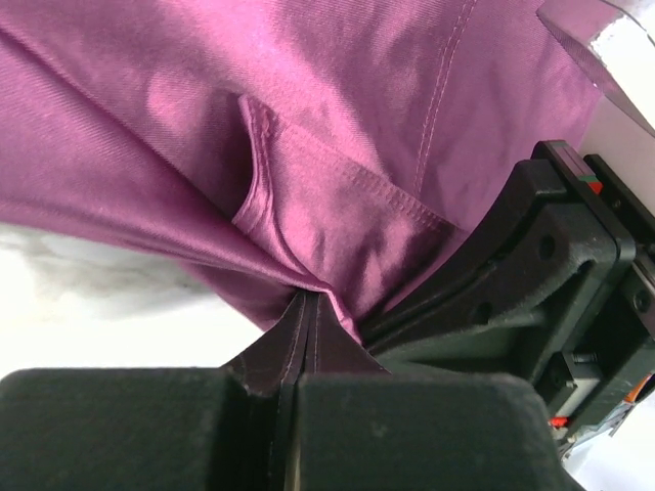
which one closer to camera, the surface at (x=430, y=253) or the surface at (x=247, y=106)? The surface at (x=247, y=106)
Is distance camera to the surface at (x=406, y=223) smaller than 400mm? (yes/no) Yes
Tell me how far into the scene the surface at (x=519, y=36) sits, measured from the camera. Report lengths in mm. 163mm
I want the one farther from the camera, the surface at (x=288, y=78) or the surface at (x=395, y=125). The surface at (x=395, y=125)
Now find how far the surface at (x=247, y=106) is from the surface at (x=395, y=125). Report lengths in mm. 59mm
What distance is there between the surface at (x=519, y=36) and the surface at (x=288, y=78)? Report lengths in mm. 106mm
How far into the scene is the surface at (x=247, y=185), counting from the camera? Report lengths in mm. 132mm
